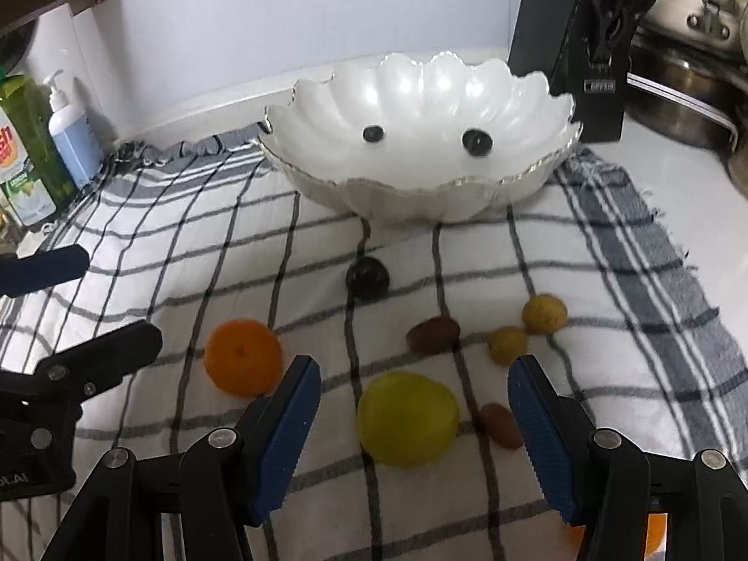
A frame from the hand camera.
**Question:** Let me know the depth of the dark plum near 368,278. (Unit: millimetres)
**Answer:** 246

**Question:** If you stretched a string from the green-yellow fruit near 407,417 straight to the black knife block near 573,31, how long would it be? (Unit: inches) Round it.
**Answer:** 14

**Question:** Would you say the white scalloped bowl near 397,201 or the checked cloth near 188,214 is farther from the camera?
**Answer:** checked cloth

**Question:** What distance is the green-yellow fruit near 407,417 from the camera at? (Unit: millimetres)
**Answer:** 156

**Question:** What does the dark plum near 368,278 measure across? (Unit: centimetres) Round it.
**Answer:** 3

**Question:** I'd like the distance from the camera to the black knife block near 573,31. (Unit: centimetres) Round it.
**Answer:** 30

